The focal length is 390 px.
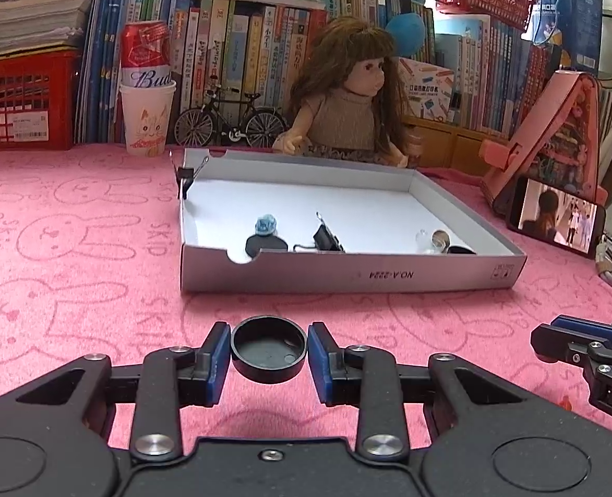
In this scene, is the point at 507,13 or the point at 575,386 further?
the point at 507,13

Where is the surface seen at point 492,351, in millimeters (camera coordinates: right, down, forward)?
(136, 74, 253)

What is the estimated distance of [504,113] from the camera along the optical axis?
704mm

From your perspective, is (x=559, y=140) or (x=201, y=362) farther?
(x=559, y=140)

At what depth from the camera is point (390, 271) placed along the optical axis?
0.918 ft

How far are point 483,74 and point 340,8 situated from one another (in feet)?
0.973

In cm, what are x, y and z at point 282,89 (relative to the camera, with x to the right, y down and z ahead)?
(-3.5, -25.0, 57.7)

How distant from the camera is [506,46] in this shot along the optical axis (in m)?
0.629

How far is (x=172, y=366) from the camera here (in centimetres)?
9.1

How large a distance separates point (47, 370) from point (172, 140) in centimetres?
45.9

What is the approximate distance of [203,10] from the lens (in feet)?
1.604

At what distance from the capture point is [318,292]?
273mm

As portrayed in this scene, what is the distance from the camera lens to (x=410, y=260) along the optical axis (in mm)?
281

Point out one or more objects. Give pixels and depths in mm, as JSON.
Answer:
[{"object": "black cap", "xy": [269, 349], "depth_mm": 162}, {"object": "grey tray", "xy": [347, 275], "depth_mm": 271}]

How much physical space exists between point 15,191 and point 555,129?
2.250 feet

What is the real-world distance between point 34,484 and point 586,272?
0.556 meters

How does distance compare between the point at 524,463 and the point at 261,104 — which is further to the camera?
the point at 261,104

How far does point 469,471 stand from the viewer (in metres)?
0.052
